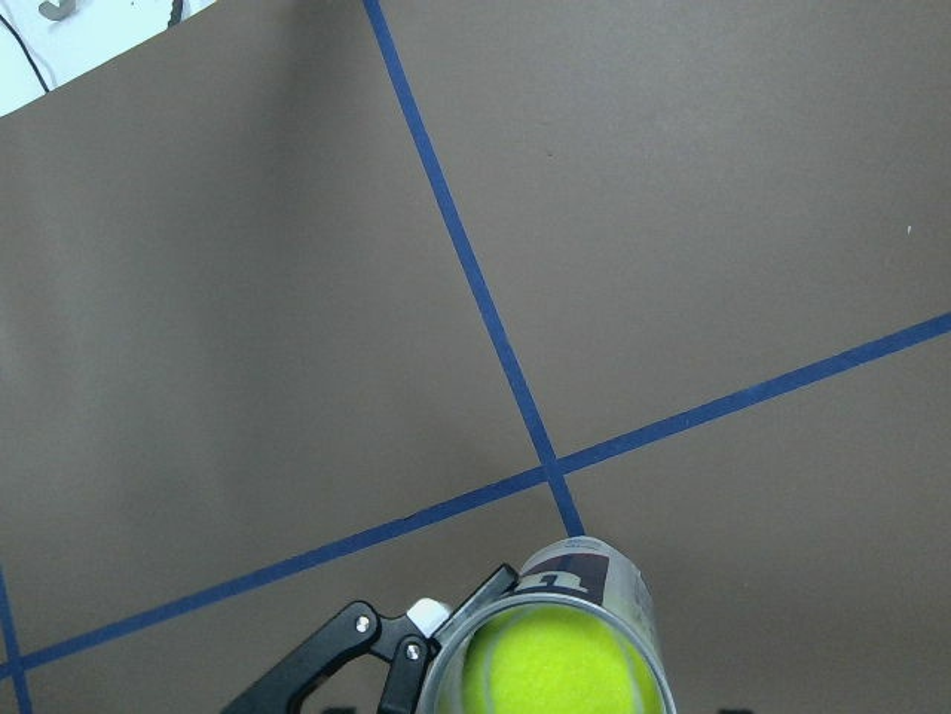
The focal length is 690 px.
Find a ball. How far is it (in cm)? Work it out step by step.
Position in the image: (540, 658)
Opposite edges: (465, 658), (642, 658)
Size in pixels = 642 − 465 = 177 px
Physical size ≈ 5.6 cm
Depth = focal length × physical size / size in pixels = 690 × 5.6 / 177 = 21.8 cm
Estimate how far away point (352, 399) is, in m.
0.448
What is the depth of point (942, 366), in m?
0.379
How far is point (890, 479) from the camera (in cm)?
37.7
